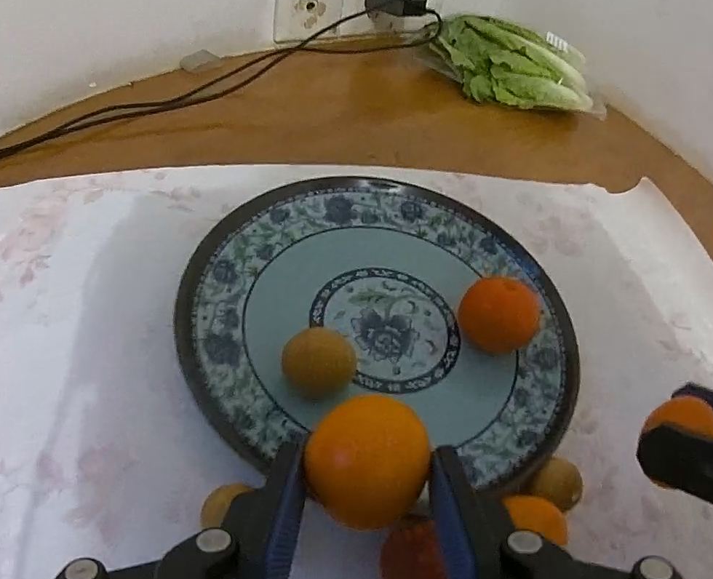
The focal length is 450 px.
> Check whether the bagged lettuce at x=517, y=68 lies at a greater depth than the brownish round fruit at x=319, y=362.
Yes
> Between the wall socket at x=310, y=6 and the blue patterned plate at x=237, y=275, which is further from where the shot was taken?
wall socket
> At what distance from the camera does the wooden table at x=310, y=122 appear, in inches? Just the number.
13.2
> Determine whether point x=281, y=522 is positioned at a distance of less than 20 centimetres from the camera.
Yes
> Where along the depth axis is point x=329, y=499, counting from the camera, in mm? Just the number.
100
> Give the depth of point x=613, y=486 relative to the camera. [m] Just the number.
0.162
